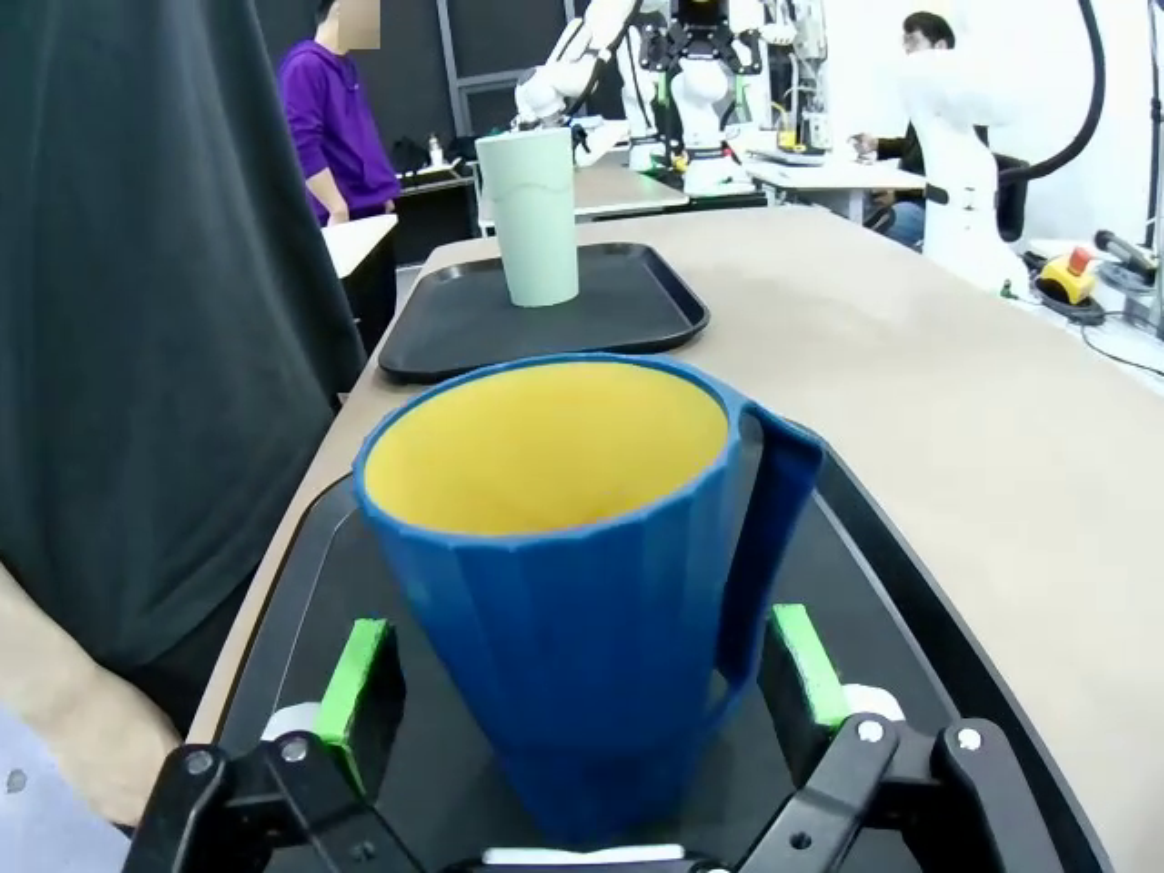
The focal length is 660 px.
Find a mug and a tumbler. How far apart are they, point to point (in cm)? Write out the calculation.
Mug: at (566, 582), depth ≈ 10.3 cm
Tumbler: at (531, 217), depth ≈ 55.3 cm
Gap in the image plane ≈ 22.6 cm
Depth gap = 55.3 - 10.3 = 45.0 cm
Distance = sqrt(gap in the image plane^2 + depth gap^2) = sqrt(22.6^2 + 45.0^2) = 50.4 cm
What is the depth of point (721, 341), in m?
0.483
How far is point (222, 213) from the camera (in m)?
0.336
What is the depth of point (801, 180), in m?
1.836
